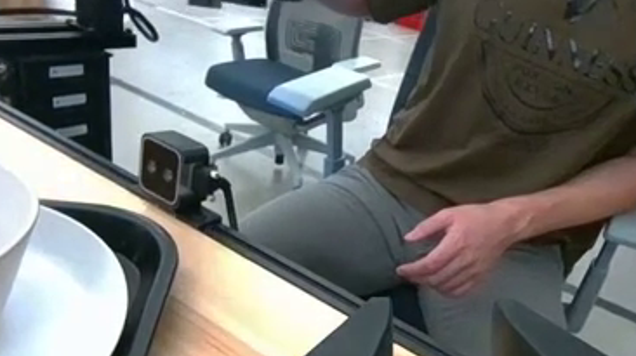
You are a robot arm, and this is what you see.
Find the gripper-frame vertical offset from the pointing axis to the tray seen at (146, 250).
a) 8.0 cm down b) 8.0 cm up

a

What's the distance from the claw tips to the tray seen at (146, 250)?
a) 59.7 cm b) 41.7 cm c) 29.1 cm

c

